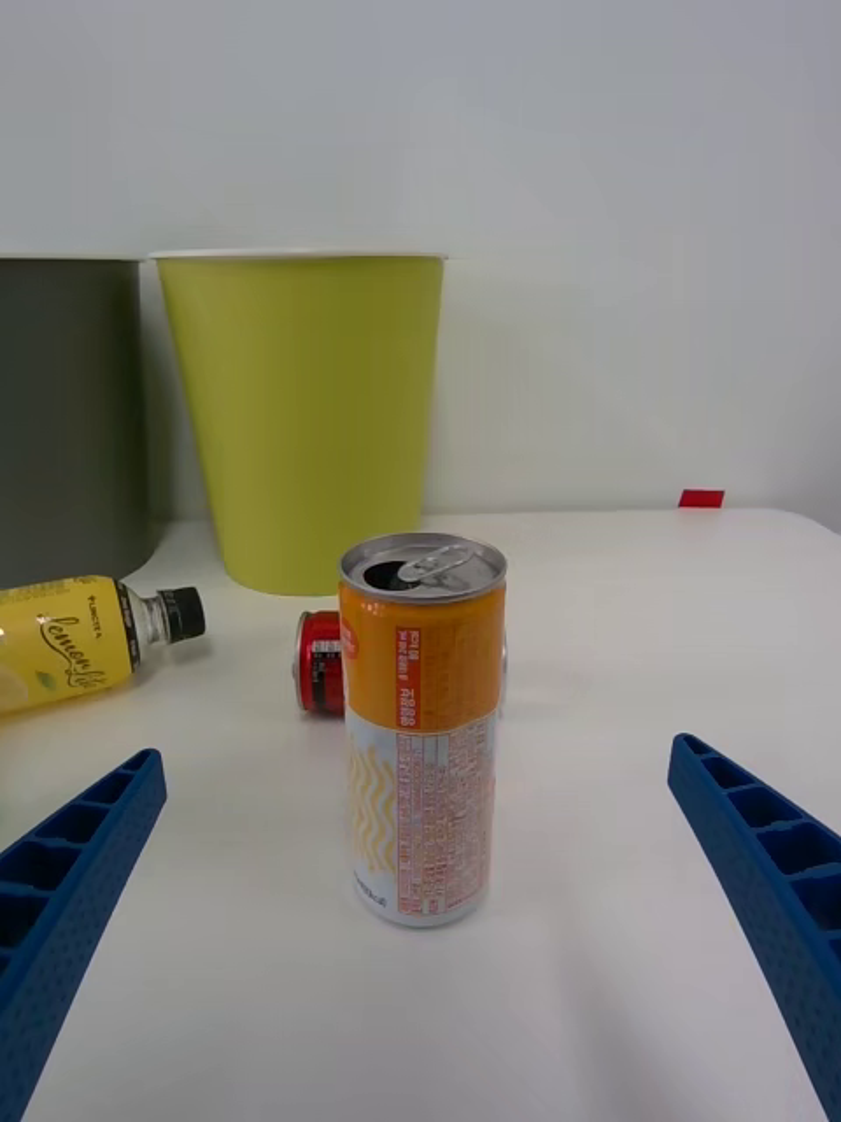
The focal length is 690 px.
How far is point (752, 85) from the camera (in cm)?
54.1
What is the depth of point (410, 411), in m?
0.478
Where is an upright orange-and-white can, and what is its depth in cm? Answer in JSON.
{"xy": [424, 728], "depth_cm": 20.7}
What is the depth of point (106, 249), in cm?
55.4
